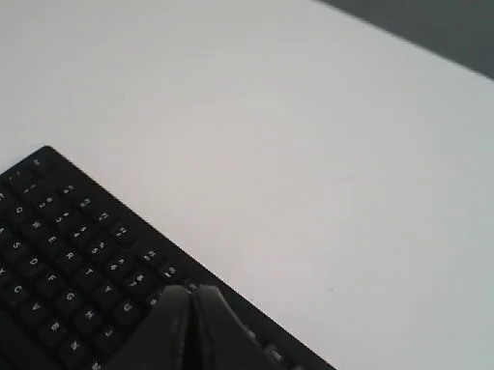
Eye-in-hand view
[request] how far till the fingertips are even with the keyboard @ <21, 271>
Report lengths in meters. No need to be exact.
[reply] 0.18
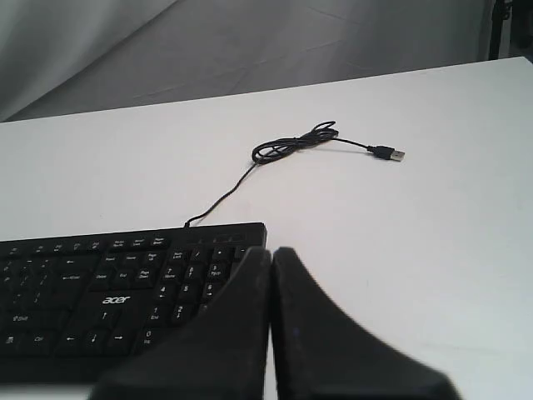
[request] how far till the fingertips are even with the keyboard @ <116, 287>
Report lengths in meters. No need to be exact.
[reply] 0.19
